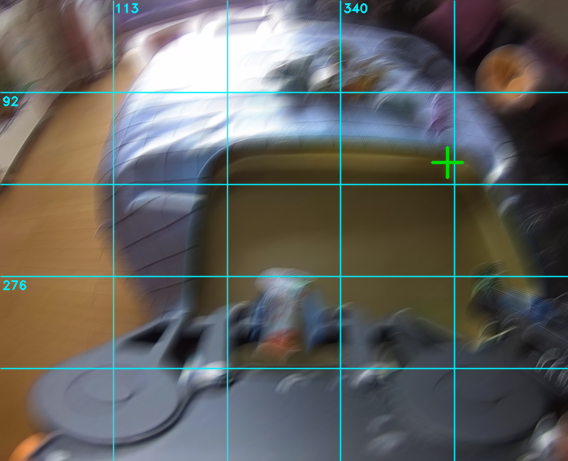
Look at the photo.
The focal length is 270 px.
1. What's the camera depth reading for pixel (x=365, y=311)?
7.9in.
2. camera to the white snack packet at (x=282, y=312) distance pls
7.2in.
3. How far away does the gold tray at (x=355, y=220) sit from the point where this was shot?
9.6in.
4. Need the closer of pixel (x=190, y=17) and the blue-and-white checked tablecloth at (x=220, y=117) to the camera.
The blue-and-white checked tablecloth at (x=220, y=117).
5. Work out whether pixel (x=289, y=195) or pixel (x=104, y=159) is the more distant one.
Pixel (x=104, y=159).
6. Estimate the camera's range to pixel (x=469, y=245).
9.2in.
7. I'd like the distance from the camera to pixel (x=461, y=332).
7.5in.
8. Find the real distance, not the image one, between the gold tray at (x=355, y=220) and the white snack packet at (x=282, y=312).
4.5in.
